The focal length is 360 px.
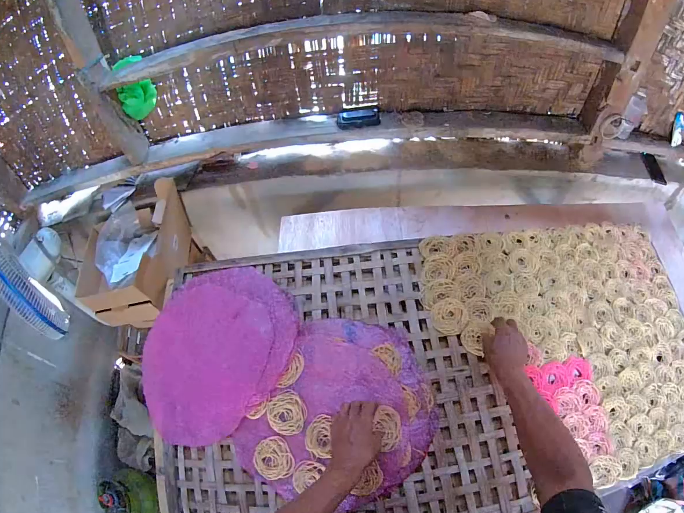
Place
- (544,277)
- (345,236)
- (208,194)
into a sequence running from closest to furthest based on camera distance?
(544,277), (345,236), (208,194)

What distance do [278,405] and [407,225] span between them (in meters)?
0.504

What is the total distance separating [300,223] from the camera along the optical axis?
2.898ft

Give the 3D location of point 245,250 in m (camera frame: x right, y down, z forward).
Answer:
(-0.324, -0.023, 1.166)

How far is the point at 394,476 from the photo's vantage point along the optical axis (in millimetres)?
537

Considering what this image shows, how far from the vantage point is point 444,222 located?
84.7cm

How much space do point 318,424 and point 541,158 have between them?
0.898m

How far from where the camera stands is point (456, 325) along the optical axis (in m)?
0.680

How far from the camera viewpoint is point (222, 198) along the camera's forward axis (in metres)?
0.957

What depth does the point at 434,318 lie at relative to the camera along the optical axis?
695 mm

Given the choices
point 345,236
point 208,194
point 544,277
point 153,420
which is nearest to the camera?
point 153,420

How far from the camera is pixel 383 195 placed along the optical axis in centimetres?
97.2

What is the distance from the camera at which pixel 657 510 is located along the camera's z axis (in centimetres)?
65.8

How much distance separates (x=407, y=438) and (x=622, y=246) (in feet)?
2.348

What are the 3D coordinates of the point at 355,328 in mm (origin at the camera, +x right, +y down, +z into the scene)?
(25, 141, 698)

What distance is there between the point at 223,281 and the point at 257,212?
0.962 feet

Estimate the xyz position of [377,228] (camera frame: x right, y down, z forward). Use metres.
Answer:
(0.085, -0.069, 0.856)

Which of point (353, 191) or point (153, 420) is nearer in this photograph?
point (153, 420)

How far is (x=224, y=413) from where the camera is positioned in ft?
2.038

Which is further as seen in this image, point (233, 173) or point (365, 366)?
point (233, 173)

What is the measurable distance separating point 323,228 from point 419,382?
1.420 feet

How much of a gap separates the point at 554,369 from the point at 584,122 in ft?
2.345
